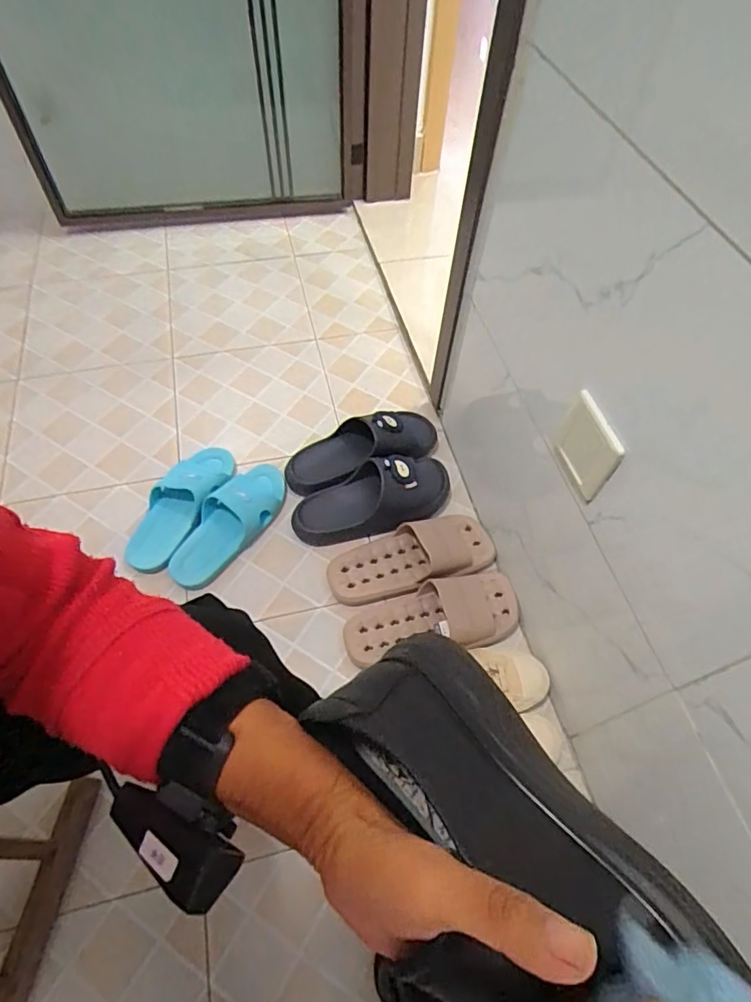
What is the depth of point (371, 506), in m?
0.841
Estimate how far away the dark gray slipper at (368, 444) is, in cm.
93.9
